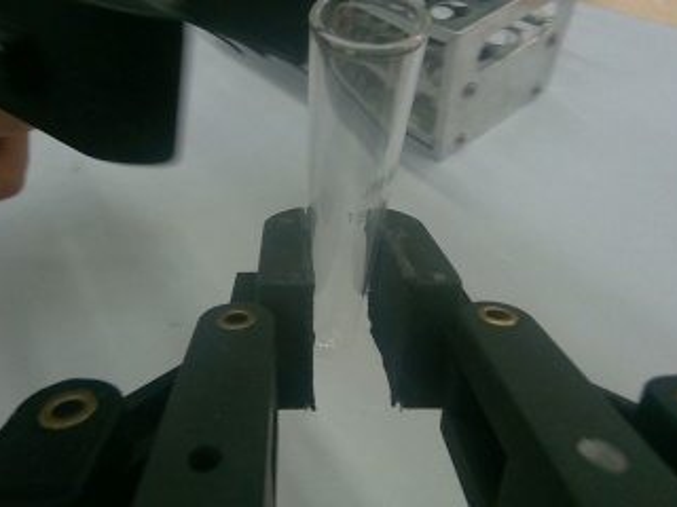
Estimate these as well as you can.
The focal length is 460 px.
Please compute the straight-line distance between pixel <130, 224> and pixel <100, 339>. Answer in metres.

~0.072 metres

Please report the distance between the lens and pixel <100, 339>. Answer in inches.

~8.0 inches

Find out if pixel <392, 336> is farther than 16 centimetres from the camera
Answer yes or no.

No

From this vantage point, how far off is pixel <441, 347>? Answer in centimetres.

~8.0 centimetres

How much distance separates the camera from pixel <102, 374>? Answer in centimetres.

~19.0 centimetres

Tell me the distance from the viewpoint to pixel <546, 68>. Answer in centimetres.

~28.3 centimetres

